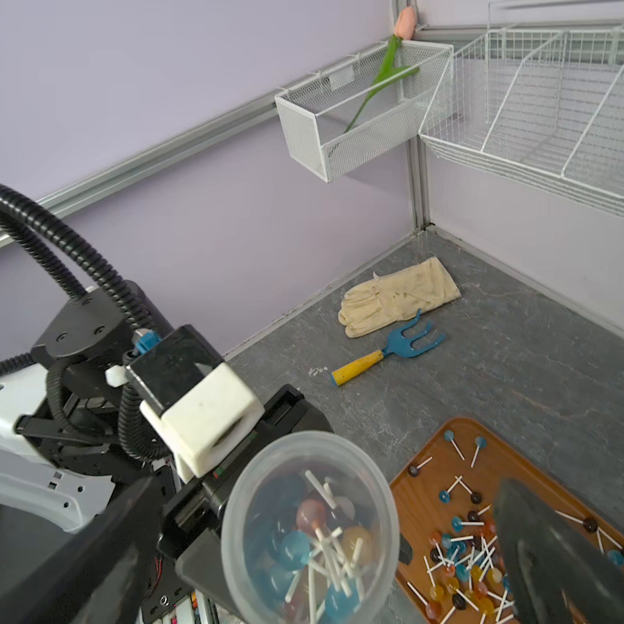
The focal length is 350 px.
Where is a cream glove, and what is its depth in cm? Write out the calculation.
Pixel: (382, 302)
Endpoints: (338, 315), (450, 276)
Size in pixels = √((450 - 338)² + (315 - 276)²) = 119 px
Physical size ≈ 24.6 cm
Distance = focal length × physical size / size in pixels = 350 × 24.6 / 119 = 72.4 cm
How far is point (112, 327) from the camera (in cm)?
20.2
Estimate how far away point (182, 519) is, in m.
0.18
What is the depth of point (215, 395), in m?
0.15
